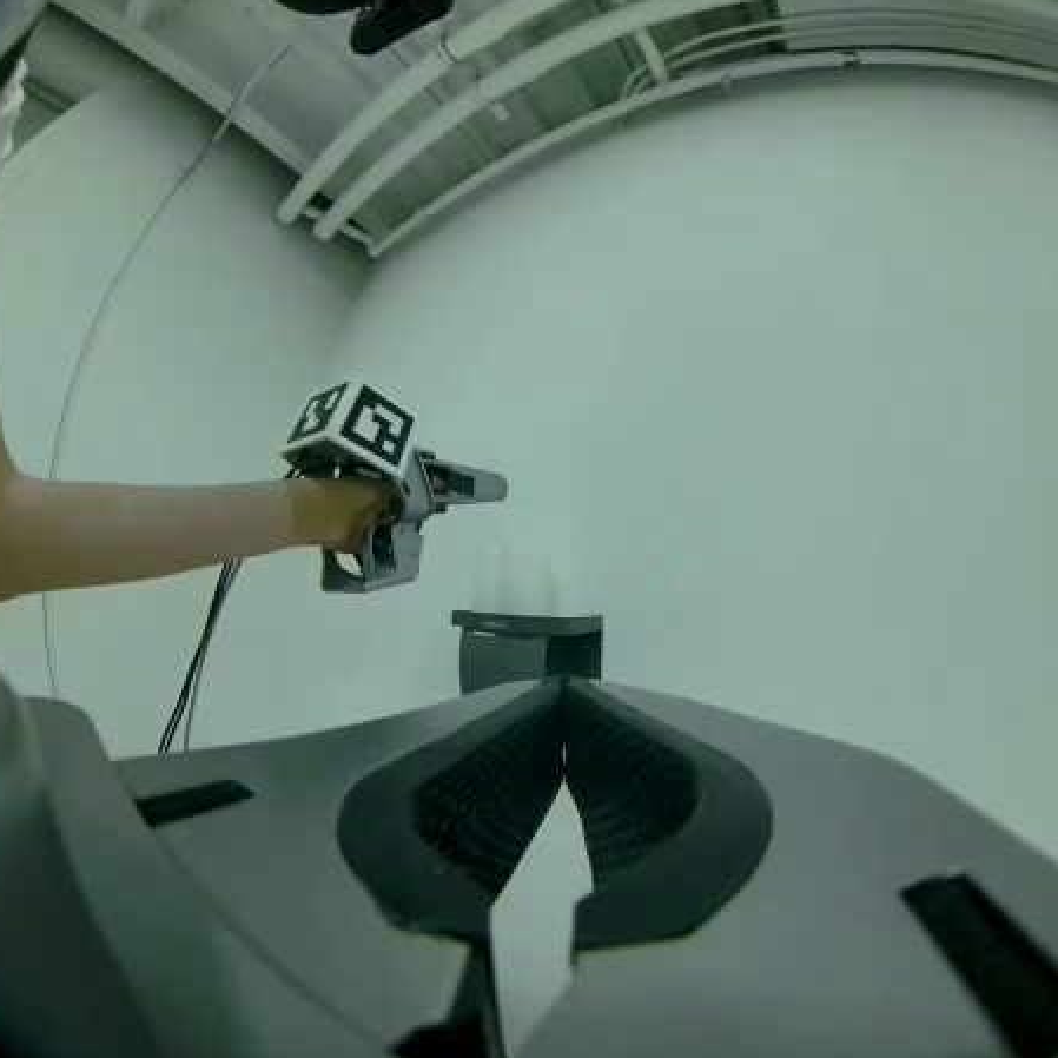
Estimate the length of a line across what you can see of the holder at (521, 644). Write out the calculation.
Actual size ≈ 17.2 cm
Edges: (460, 652), (602, 652)
Apparent size = 602 − 460 = 142 px
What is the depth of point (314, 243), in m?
1.048
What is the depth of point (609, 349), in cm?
54.2
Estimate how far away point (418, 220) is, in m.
1.036
